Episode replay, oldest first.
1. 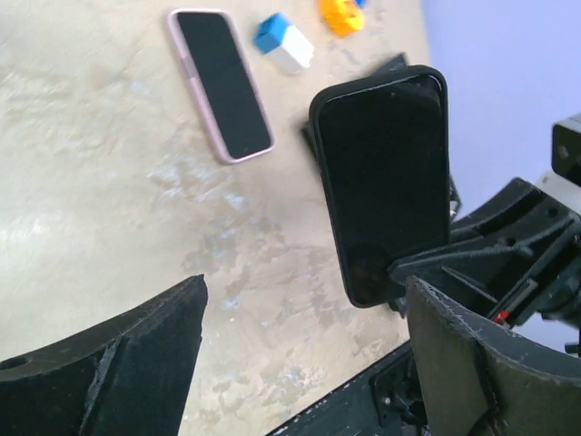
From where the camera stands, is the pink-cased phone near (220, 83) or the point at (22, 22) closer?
The point at (22, 22)
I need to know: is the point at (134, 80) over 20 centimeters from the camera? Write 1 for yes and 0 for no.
1
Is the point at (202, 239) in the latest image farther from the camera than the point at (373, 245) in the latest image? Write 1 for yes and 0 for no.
1
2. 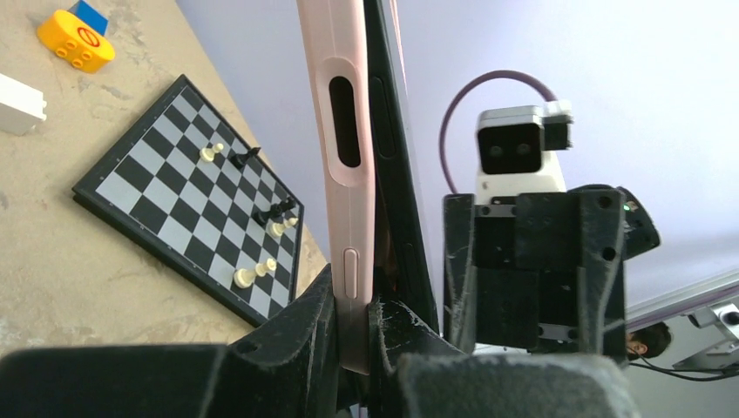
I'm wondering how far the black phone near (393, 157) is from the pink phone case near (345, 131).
About 2.5 centimeters
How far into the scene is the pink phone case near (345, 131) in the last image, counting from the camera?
About 8.1 centimeters
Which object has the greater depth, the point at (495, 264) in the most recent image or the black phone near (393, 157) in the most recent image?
The point at (495, 264) in the most recent image
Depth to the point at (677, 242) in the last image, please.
About 69.8 centimeters
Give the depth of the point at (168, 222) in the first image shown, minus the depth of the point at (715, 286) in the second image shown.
-31.7 centimeters
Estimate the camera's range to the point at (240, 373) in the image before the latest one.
About 38.4 centimeters
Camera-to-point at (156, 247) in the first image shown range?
About 34.3 centimeters
